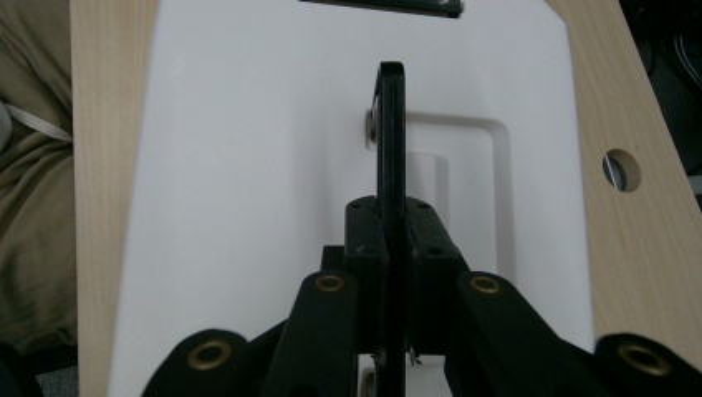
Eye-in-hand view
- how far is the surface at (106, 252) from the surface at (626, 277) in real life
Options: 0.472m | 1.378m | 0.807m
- 0.472m
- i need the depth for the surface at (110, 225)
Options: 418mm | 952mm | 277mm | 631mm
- 277mm
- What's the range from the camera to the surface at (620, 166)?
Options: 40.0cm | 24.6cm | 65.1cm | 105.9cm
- 40.0cm
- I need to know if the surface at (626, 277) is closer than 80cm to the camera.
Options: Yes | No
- Yes
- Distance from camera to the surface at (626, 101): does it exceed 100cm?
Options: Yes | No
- No
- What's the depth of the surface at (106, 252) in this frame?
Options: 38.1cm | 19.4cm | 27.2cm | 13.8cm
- 27.2cm
